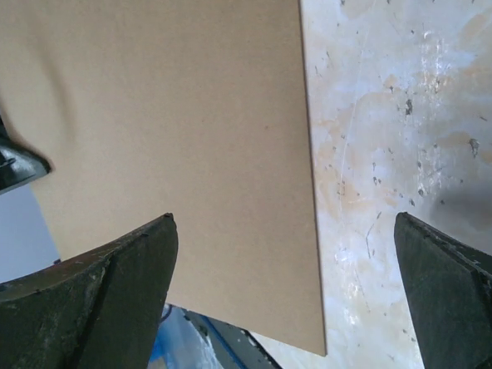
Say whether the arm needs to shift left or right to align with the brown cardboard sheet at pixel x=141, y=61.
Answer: left
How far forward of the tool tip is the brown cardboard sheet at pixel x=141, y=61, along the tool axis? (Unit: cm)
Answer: 16.0
